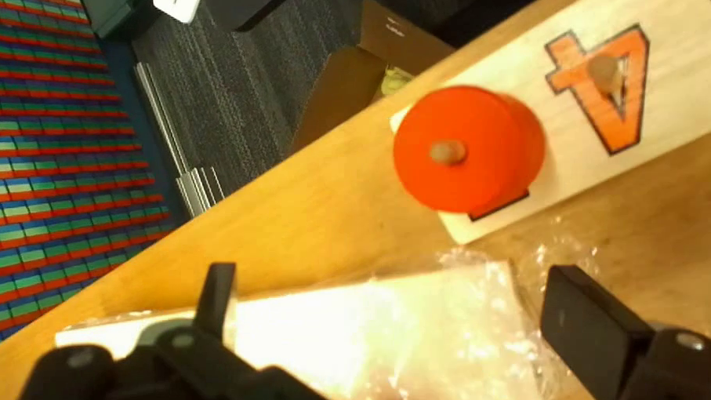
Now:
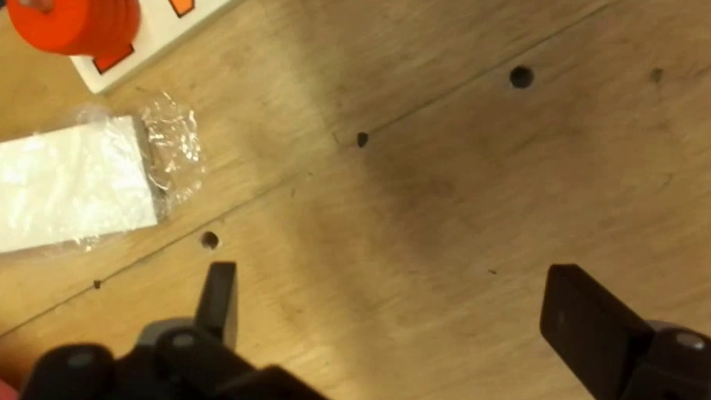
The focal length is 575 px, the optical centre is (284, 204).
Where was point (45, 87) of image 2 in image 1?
[381, 225]
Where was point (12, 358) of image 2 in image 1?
out of view
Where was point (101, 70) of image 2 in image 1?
[474, 217]
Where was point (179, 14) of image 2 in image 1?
[612, 151]
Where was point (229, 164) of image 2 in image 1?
hidden
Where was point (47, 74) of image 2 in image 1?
[386, 211]
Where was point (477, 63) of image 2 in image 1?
out of view
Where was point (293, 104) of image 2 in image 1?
out of view
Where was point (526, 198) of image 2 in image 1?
out of view
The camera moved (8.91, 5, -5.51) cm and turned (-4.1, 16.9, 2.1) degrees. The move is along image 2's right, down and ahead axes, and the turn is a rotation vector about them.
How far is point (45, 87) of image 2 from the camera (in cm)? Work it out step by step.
In image 1: (381, 225)
Lens distortion: small
Corrected for the turn = (381, 225) rotated by (4.1, -16.9, -2.1) degrees = (210, 183)
Shift in x = 210 - 45 = 165 px
Pixels from centre = 210 - 284 = -74 px
Depth = (focal length * move right - pixels from centre * move ahead) / shift = (575 * 8.91 - (-74) * (-5.51)) / 165 = (5123.25 - 407.74) / 165 = 4715.51 / 165 = 28.6 cm
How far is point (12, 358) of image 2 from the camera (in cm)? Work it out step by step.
In image 1: out of view, so can't triangulate
Estimated depth: about 32.6 cm
